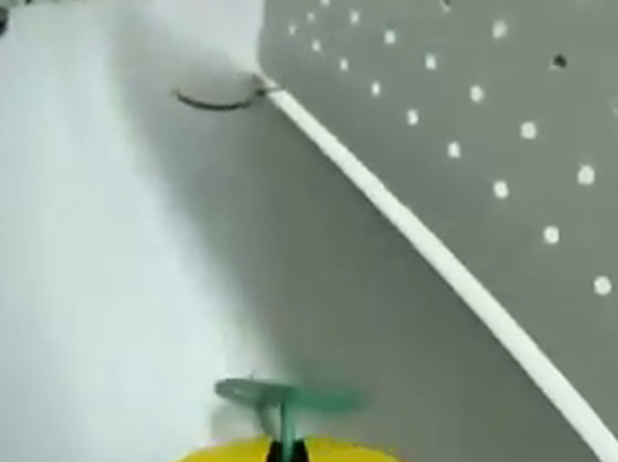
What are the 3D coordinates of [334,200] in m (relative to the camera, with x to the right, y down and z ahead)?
(0.012, -0.014, 0.217)

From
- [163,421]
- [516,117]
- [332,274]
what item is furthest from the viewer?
[332,274]

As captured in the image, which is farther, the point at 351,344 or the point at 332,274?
the point at 332,274

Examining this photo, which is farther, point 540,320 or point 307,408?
point 540,320

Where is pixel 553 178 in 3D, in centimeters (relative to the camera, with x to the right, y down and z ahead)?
(8.2, -1.7, 14.0)

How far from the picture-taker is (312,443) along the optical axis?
102 mm

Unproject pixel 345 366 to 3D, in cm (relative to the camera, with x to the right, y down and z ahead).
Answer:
(1.2, 4.6, 15.1)

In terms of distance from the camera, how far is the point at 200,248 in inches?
7.03

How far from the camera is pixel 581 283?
138 millimetres

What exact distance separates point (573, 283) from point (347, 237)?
96 millimetres

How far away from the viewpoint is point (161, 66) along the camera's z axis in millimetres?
295

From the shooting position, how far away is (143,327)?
0.146 m

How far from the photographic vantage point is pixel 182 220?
7.40 inches

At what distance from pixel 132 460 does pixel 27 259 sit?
0.090m

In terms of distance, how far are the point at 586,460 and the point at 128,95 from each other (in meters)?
0.298

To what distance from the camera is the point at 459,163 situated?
17.5cm

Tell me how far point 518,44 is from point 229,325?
0.453 ft

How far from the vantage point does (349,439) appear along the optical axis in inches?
5.17

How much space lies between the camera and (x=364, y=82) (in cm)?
21.0

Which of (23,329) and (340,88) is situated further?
(340,88)

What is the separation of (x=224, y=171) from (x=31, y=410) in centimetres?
14.0

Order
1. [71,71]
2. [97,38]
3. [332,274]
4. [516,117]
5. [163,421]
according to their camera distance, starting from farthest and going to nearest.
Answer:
[97,38], [71,71], [332,274], [516,117], [163,421]

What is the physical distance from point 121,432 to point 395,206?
152 millimetres
